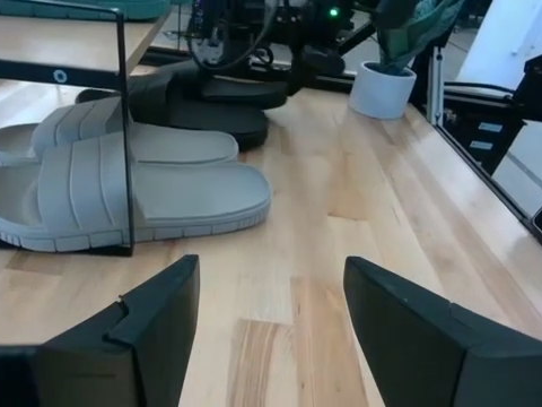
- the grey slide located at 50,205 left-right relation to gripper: left
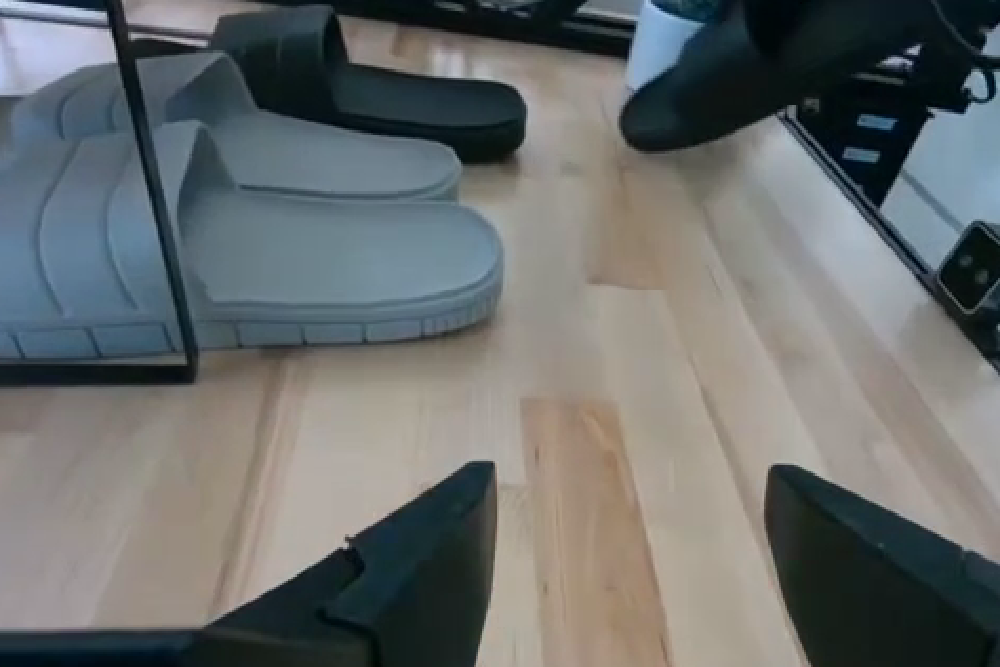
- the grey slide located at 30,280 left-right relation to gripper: left
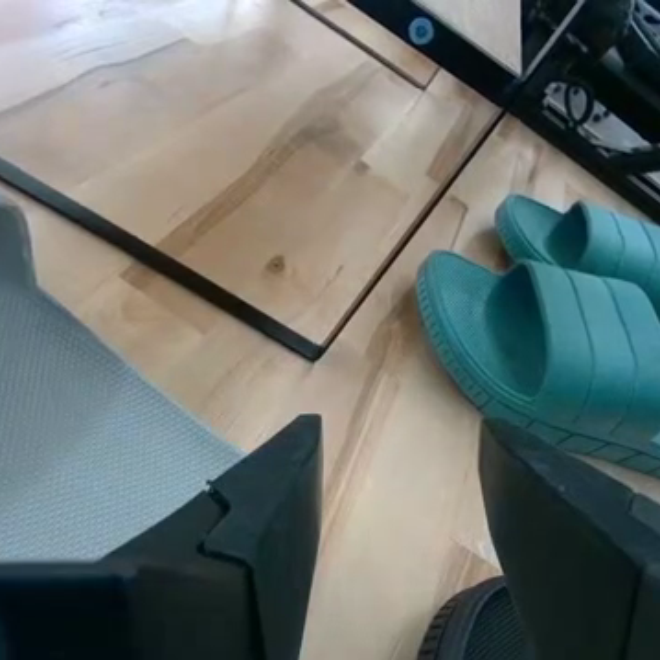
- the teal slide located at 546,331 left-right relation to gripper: right
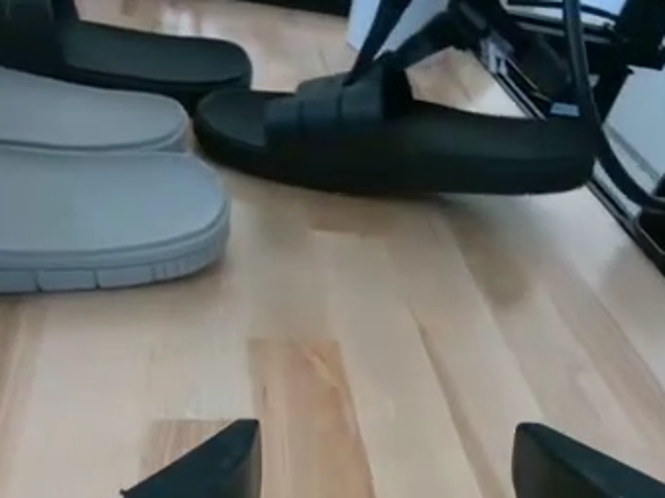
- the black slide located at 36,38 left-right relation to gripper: left
